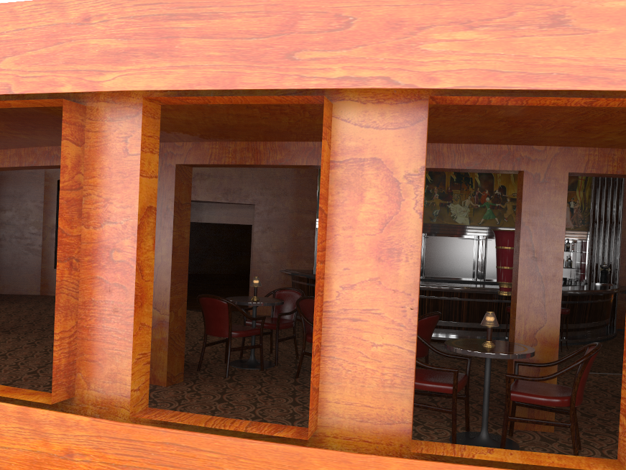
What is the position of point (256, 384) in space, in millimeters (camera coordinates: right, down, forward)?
(-540, 1438, 6126)

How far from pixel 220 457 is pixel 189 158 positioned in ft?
11.8

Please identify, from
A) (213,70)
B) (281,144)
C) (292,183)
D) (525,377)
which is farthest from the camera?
(292,183)

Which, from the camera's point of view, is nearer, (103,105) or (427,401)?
(103,105)

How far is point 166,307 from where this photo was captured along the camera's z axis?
232 inches

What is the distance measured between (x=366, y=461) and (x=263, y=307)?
38.4 feet

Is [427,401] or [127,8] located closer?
[127,8]

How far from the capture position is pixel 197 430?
2956 mm

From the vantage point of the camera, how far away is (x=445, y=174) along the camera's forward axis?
570 inches

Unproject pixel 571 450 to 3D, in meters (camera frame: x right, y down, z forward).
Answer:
(1.87, 1.56, 4.55)

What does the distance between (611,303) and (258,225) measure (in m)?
7.76

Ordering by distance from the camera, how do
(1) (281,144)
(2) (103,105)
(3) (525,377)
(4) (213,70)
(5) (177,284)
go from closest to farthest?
(4) (213,70)
(2) (103,105)
(3) (525,377)
(1) (281,144)
(5) (177,284)

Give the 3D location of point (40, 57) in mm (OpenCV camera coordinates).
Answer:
(-1261, -820, 2984)

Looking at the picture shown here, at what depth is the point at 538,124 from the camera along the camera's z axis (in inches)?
162

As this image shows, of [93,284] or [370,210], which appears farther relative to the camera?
[93,284]

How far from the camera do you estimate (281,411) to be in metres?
5.23

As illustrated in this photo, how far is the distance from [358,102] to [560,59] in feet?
2.71

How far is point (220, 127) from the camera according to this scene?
4878mm

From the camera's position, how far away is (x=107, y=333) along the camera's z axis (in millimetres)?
3103

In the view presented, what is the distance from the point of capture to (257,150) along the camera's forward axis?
218 inches

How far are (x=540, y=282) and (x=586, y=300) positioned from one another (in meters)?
8.10

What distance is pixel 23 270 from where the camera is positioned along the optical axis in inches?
495

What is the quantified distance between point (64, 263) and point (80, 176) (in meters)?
0.43
